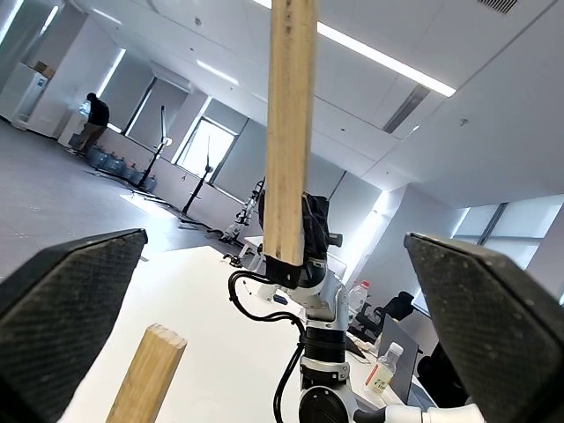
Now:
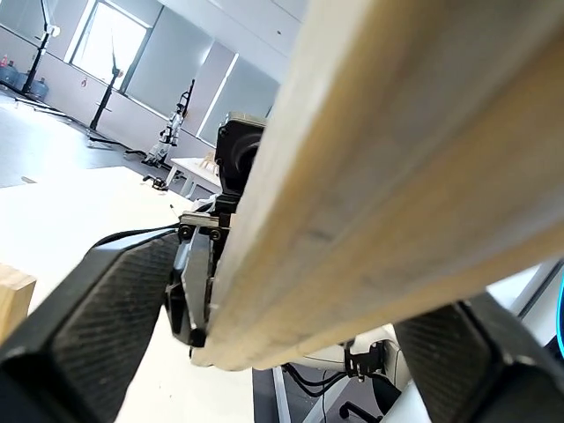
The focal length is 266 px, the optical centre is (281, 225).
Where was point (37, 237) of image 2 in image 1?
[146, 306]
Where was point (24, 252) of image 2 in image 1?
[136, 319]
